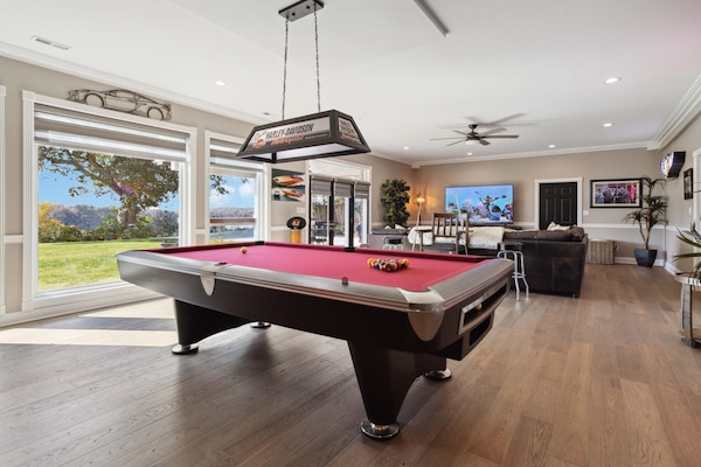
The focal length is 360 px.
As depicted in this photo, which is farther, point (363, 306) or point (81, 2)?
point (81, 2)

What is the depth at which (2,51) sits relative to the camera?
333 cm

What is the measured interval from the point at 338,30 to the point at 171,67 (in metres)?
1.97

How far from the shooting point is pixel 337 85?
4315mm

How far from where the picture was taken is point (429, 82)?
13.8ft

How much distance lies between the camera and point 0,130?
3.37 m

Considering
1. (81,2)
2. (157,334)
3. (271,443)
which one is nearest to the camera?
(271,443)

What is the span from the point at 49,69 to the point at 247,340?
3.45 metres

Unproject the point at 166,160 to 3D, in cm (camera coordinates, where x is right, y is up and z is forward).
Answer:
(-242, 96, 473)

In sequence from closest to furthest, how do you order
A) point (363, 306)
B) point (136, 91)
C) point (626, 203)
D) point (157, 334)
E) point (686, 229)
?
point (363, 306) < point (157, 334) < point (136, 91) < point (686, 229) < point (626, 203)

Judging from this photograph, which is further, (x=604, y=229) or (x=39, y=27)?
(x=604, y=229)

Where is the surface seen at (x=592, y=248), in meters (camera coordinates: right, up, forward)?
(5.39, -0.32, 7.86)

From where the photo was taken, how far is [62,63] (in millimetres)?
3651

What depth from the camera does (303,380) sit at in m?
2.35

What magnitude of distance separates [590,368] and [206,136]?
5109 millimetres

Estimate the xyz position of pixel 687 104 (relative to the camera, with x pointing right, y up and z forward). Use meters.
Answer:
(4.48, 1.72, 4.70)

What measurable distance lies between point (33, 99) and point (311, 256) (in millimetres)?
3296

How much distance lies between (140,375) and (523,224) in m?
8.84

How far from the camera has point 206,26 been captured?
9.75 ft

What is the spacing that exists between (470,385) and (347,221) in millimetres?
6221

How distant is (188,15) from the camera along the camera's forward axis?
282cm

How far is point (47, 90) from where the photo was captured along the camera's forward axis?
3.68m

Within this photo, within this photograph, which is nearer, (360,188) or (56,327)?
(56,327)
